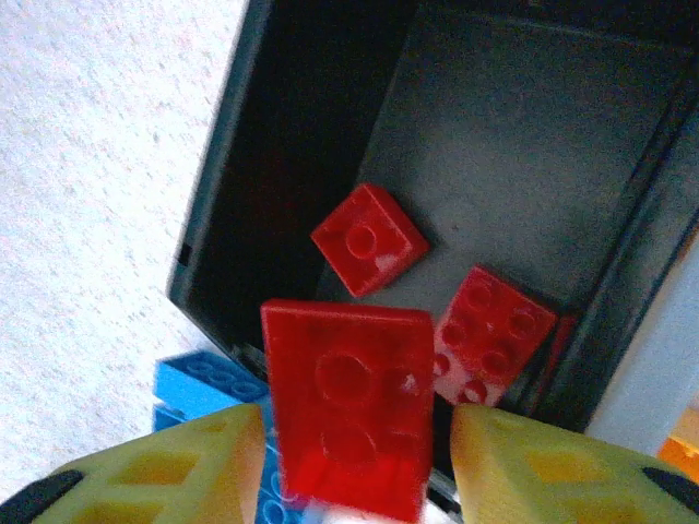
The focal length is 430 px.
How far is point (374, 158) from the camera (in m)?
0.18
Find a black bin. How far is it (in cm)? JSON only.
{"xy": [513, 131], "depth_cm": 15.7}
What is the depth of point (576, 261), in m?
0.15
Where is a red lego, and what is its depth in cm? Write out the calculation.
Pixel: (348, 394)
Edges: (273, 410), (431, 414)
Size in pixels = sqrt((431 - 273)^2 + (414 - 410)^2) = 158 px
True size ≈ 3.3 cm
Depth = focal length * true size / size in pixels = 430 * 3.3 / 158 = 9.0 cm
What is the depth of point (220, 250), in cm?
13.9
